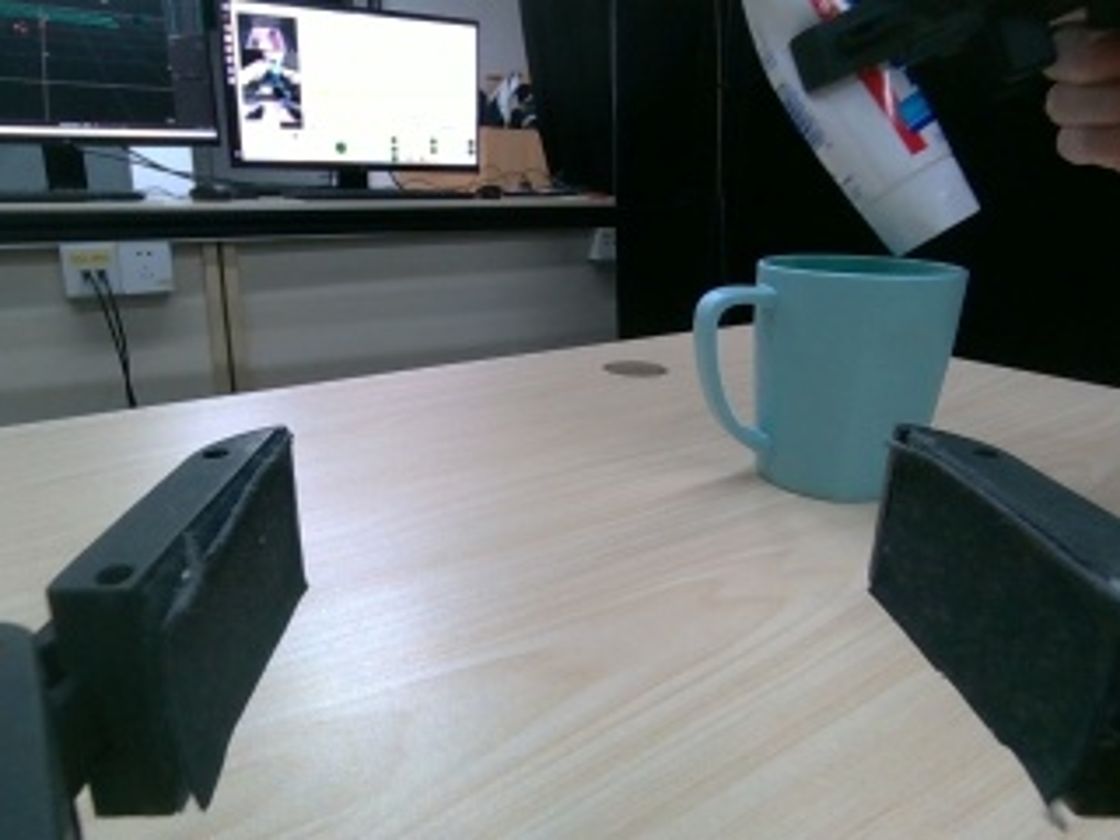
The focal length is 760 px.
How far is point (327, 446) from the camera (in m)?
0.406
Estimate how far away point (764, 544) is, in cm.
29.8
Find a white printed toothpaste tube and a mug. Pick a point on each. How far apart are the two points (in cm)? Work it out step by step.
White printed toothpaste tube: pixel (862, 120), depth ≈ 30.3 cm
Mug: pixel (852, 313), depth ≈ 30.7 cm
Difference across the image ≈ 7.7 cm
Depth difference = 30.7 - 30.3 = 0.4 cm
Distance = √(difference across the image² + depth difference²) = √(7.7² + 0.4²) = 7.7 cm
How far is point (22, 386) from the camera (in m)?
1.265
